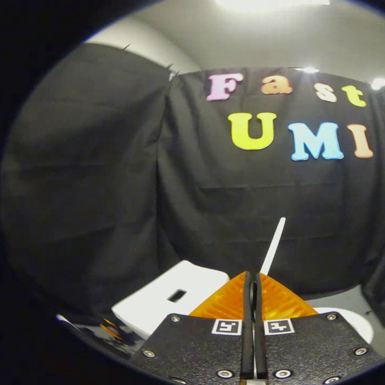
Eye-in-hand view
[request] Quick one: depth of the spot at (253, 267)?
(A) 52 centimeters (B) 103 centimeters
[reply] B
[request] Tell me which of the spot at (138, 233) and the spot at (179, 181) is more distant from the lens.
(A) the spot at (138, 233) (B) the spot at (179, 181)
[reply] B
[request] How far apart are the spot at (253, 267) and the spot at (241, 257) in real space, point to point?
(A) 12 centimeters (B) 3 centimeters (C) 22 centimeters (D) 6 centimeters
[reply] A
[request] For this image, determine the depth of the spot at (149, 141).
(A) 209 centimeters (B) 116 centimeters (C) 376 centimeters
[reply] B
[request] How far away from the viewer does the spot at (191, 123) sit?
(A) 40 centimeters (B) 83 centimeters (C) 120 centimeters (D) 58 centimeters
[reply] C
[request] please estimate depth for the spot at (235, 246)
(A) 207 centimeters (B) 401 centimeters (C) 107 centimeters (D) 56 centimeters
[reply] C
